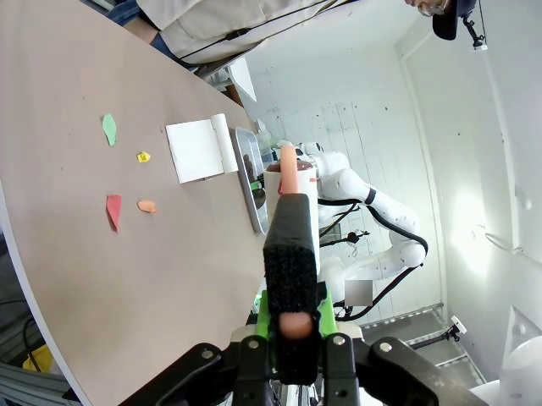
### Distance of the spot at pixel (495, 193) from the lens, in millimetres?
About 2183 mm

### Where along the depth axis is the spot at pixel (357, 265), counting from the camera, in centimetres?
About 114.4 cm

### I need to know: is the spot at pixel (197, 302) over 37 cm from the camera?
Yes

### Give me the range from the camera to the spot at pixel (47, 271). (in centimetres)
About 19.9 cm

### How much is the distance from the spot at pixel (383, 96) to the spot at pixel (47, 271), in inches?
About 166.9 in

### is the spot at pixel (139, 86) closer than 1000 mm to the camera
Yes

